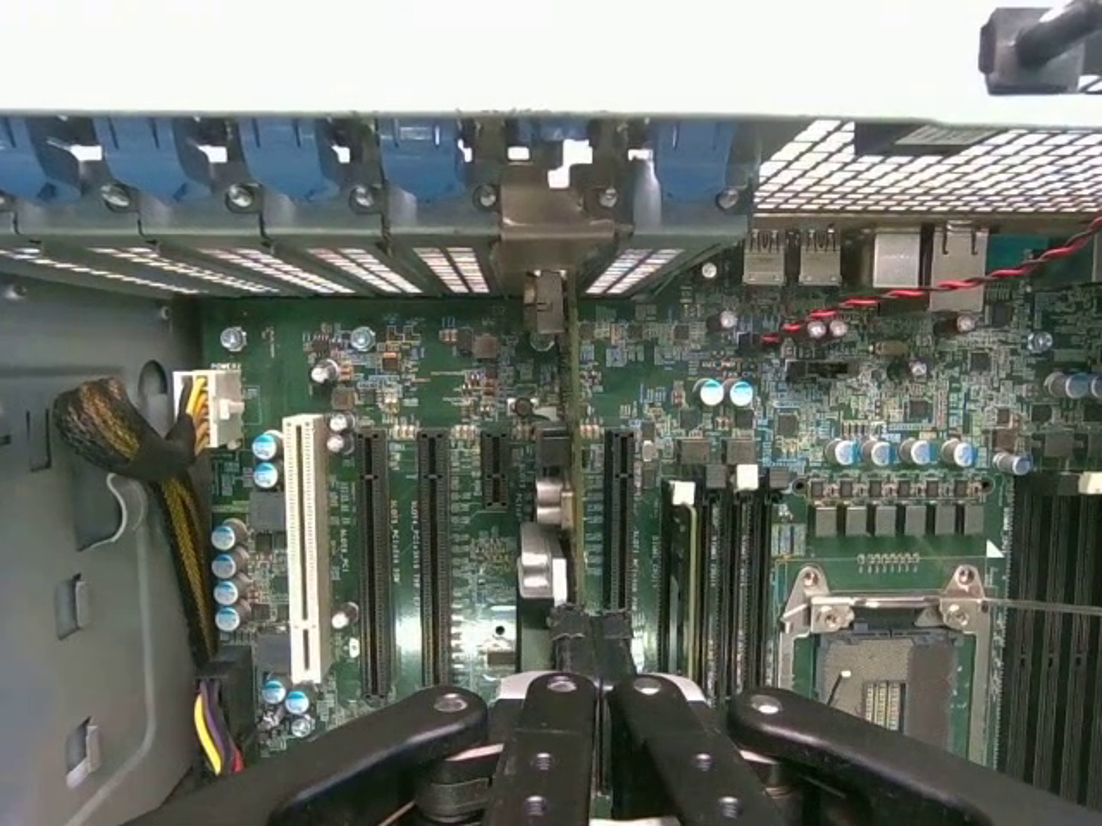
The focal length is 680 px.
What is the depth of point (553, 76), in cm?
7.2
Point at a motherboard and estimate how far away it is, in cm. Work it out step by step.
Location: (789, 503)
Edges: (213, 498), (1015, 511)
Size in the image = sqrt((1015 - 213)^2 + (511 - 498)^2) = 802 px
True size: about 27.5 cm
Distance from the camera = focal length * true size / size in the image = 680 * 27.5 / 802 = 23.3 cm
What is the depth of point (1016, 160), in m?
0.142
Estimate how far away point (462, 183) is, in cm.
10.7
